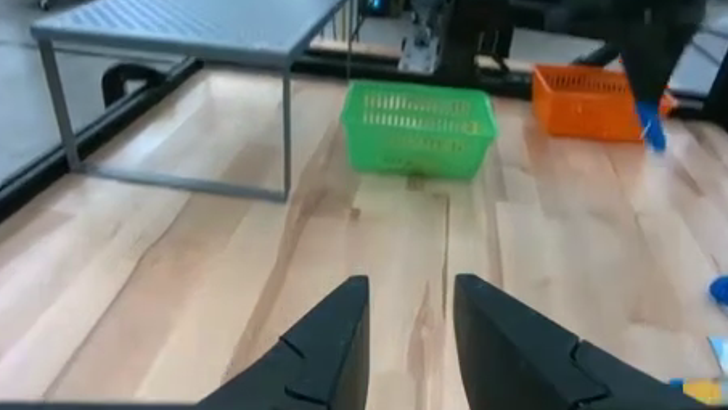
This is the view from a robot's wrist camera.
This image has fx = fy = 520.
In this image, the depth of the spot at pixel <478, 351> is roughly 0.089 m.
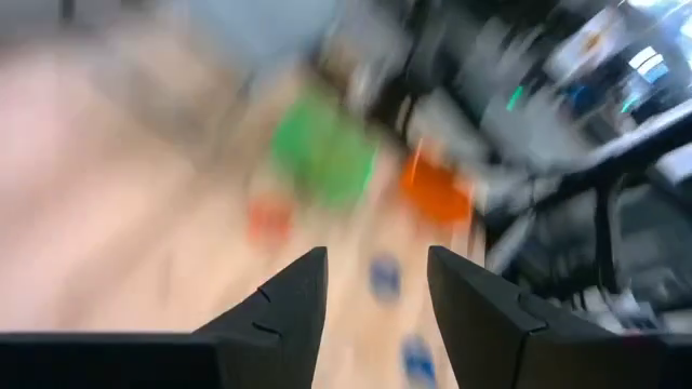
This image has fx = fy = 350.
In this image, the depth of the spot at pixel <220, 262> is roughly 0.363 m.
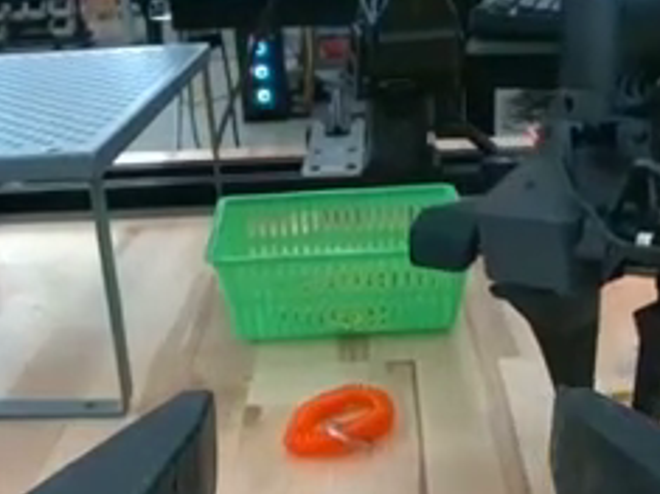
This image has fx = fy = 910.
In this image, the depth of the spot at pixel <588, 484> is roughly 0.095 m.
